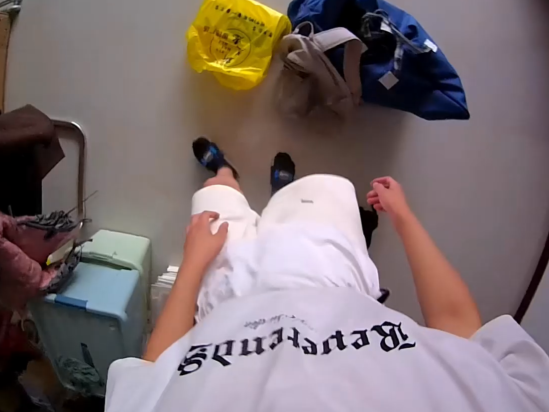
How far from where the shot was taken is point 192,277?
1.763ft

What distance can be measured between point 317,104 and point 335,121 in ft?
0.368

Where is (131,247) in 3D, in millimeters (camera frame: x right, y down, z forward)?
(-657, 193, 1302)

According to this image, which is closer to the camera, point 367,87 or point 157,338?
point 157,338

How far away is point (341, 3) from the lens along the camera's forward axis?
98.1 cm

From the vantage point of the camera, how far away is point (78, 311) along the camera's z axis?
2.827 feet

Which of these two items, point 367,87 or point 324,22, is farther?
point 367,87

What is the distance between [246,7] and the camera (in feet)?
3.687

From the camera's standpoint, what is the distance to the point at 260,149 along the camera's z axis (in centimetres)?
143.2

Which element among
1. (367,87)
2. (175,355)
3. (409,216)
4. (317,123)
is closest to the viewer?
(175,355)

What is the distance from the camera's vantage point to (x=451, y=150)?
1.970m

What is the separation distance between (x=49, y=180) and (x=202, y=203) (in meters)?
0.807

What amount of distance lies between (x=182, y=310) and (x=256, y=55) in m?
1.065

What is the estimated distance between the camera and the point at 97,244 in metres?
1.186

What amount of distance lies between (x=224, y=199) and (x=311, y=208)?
254mm

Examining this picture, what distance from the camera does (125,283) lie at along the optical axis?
1.066 meters

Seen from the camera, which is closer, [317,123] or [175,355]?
[175,355]

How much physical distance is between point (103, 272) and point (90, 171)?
0.592 meters

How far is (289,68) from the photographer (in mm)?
1272

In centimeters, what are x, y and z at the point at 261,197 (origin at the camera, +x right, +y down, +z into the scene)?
(-6.4, -4.2, 150.3)

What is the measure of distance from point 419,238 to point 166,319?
463 mm

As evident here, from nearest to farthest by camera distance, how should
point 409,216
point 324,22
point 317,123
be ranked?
point 409,216
point 324,22
point 317,123

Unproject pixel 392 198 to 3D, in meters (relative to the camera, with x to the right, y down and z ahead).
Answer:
(0.257, -0.016, 0.640)
